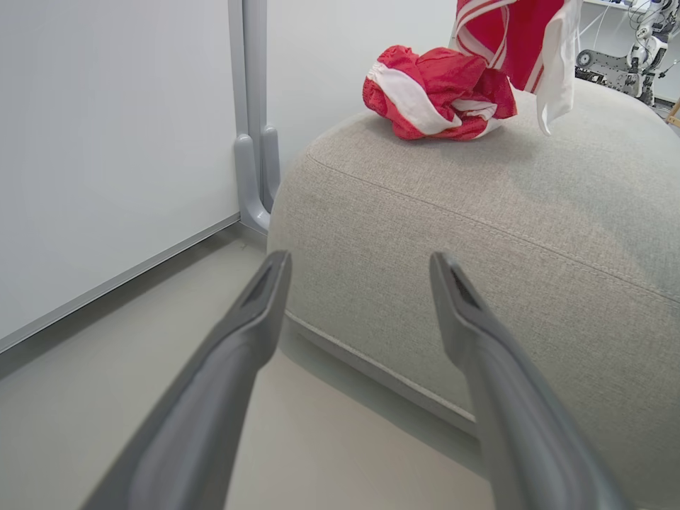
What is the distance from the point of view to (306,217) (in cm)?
39.0

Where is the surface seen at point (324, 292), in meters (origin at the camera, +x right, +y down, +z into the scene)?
(-0.018, 0.044, 0.414)

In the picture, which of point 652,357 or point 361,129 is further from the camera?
point 361,129

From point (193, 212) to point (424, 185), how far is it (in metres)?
0.452

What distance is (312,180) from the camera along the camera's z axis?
1.263 ft

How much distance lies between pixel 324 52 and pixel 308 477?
77.2 centimetres

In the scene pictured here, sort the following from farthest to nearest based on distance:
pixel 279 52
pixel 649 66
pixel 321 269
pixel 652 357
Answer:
pixel 649 66
pixel 279 52
pixel 321 269
pixel 652 357

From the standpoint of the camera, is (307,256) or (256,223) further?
(256,223)

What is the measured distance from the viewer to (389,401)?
521 mm

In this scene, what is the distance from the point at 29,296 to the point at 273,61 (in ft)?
1.745

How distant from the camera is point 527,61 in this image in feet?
1.125

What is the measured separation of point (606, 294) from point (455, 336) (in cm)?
27.3

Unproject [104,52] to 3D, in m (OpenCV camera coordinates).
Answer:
(-0.283, -0.243, 0.400)

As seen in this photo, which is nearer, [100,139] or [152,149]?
[100,139]

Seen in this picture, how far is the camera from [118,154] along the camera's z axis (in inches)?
18.49

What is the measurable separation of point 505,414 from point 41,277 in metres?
0.576

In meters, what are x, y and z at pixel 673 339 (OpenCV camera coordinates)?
(0.269, 0.069, 0.263)

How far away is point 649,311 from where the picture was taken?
26.8cm

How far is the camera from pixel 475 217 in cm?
31.9

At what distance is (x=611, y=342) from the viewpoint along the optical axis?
0.916 feet

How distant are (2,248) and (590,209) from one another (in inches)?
25.24

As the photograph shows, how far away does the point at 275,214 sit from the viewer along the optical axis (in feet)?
1.428

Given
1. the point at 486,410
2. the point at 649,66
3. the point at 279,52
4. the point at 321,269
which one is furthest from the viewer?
the point at 649,66
